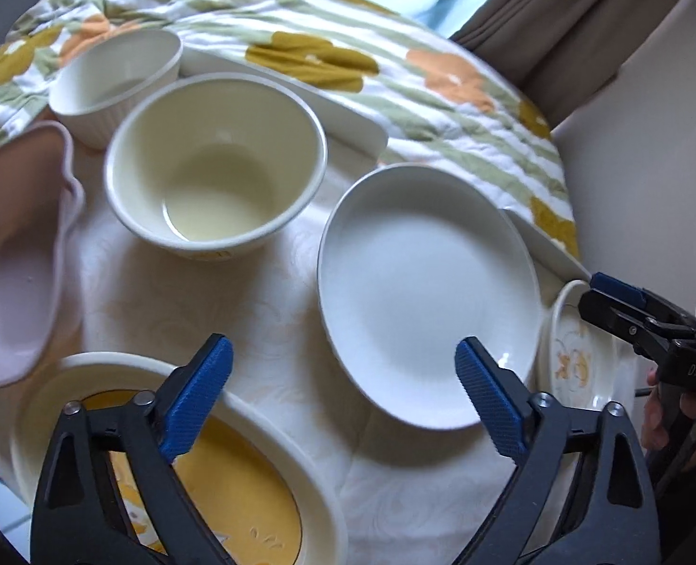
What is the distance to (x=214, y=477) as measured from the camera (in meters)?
0.120

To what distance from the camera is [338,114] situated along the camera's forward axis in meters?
0.190

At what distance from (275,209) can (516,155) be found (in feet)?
2.433

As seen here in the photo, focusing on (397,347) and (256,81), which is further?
(397,347)

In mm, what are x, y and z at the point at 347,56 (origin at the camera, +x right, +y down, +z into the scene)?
(-1, -506, 517)

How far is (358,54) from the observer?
0.533m

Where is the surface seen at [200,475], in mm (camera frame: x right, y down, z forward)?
(-78, 106, 118)

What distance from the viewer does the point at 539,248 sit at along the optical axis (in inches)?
9.17

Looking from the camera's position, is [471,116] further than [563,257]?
Yes

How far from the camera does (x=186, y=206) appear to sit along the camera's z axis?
162 mm

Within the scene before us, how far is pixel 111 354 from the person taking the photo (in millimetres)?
97

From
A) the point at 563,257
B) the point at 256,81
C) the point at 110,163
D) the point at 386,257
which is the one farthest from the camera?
the point at 563,257

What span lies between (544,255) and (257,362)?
26.4cm

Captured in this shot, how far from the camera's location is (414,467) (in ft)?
0.537

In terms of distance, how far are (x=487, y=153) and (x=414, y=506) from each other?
69.1cm

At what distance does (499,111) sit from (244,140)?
83.4cm

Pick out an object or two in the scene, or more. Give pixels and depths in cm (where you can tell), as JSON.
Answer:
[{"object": "ribbed white bowl", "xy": [117, 82]}, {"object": "yellow-centred plate", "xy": [179, 466], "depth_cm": 11.5}, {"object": "duck-patterned plate", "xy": [583, 348], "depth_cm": 25.5}, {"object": "plain white plate", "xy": [428, 296], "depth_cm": 20.2}, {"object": "wavy pink bowl", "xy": [13, 262]}, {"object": "cream bowl", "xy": [217, 163], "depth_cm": 16.5}]

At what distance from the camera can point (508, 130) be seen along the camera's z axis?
0.664 m
